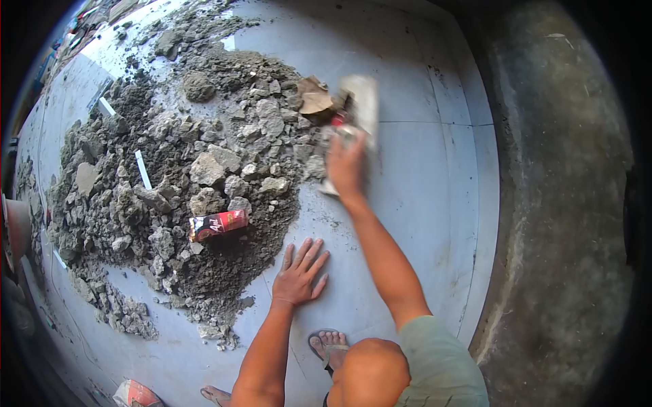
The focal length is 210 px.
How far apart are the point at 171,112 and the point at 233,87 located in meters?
0.147

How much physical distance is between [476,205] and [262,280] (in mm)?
788

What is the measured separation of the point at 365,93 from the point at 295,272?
430 millimetres

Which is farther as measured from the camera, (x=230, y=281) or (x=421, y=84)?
(x=421, y=84)

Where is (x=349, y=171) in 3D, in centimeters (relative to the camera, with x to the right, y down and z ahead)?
(4.8, -8.1, 34.9)

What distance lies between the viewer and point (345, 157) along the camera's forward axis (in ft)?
1.158

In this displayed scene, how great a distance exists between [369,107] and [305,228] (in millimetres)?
308

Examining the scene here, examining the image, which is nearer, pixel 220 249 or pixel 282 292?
pixel 220 249

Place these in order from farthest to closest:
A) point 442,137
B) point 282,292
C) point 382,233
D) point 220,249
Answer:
1. point 442,137
2. point 282,292
3. point 220,249
4. point 382,233

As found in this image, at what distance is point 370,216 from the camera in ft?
1.149

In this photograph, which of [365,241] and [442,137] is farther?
[442,137]

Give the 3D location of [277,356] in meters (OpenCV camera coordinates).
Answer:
(-0.074, 0.231, 0.292)

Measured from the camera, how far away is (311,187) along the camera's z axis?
45.3 centimetres

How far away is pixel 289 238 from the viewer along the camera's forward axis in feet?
1.518

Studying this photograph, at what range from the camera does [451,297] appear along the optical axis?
28.49 inches

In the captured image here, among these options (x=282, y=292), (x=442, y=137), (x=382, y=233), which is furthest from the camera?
(x=442, y=137)

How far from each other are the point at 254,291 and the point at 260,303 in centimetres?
3.8

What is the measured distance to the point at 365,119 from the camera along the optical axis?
406 mm

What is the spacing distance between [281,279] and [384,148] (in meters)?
0.402

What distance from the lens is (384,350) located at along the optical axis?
22.0 cm

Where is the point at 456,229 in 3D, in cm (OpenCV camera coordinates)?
(48.0, 3.8, 63.2)

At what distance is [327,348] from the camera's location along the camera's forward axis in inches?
20.17

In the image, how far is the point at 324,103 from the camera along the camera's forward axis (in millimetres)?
369
